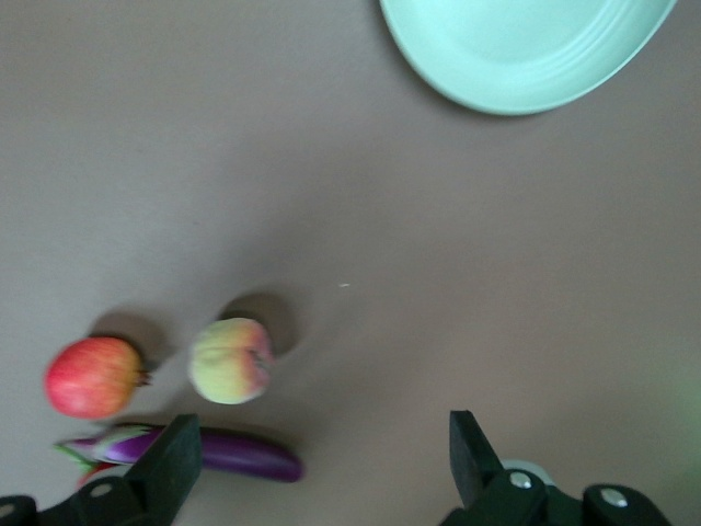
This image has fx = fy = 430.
1. how much to move the arm left or right and up or down so it lines up with the purple eggplant
(in cm)
left 12; down 18
2. In gripper coordinates, how is the green plate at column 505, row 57 offset from the fingertips? (in cm)
right 13; up 20; forward 19
3. Please estimate how far the round red pomegranate lies ahead of the gripper tips along its pointing axis. (in cm) Leave out the unit.
20
4. What direction, left or right, puts the gripper in line with the round red pomegranate?
left
